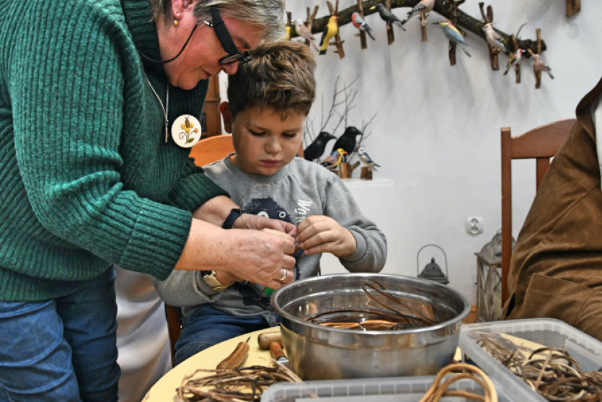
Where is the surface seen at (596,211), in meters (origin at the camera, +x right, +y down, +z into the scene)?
(0.62, 0.02, 1.04)

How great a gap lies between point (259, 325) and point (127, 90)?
63 centimetres

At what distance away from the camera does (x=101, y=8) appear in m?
0.67

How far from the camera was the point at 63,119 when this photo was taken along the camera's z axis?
64 cm

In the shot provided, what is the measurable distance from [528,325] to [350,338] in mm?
323

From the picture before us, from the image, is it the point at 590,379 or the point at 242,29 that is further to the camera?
the point at 242,29

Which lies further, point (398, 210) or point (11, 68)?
point (398, 210)

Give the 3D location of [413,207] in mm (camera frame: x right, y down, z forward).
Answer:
(657, 39, 2874)

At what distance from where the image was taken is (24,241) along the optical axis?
76 centimetres

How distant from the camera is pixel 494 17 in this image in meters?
2.67

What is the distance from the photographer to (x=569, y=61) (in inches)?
104

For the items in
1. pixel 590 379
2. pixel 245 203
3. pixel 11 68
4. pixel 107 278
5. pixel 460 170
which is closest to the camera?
pixel 590 379

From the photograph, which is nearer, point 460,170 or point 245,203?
point 245,203

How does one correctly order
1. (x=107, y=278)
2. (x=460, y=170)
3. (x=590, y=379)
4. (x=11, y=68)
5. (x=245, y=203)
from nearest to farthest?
(x=590, y=379) → (x=11, y=68) → (x=107, y=278) → (x=245, y=203) → (x=460, y=170)

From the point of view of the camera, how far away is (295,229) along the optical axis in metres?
1.06

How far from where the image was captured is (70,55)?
642 mm

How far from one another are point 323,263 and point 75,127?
1.83 m

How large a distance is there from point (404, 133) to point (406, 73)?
33 cm

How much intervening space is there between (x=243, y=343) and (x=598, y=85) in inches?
36.1

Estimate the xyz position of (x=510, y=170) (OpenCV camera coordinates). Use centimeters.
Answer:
(63, -9, 150)

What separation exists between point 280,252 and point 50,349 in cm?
43

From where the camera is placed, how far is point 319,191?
4.33ft

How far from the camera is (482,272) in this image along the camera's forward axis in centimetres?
250
